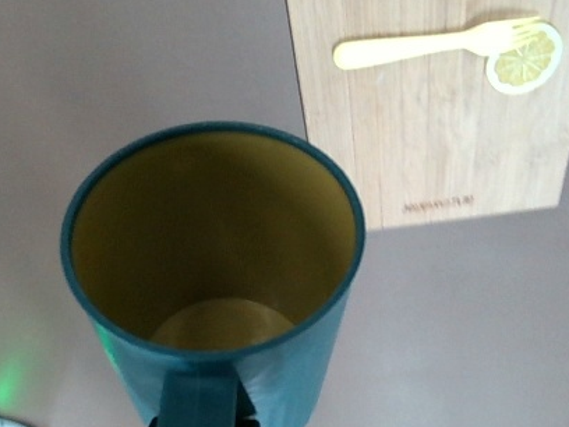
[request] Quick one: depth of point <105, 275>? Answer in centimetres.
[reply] Approximately 17.3 cm.
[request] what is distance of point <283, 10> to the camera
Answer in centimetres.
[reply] It's 46.2 cm away.
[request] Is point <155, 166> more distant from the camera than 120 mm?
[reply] Yes.
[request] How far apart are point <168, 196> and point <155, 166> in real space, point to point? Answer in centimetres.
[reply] Roughly 1.4 cm.
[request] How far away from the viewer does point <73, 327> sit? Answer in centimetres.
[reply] Point <73, 327> sits about 70.9 cm away.
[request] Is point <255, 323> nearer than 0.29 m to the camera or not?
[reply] Yes.
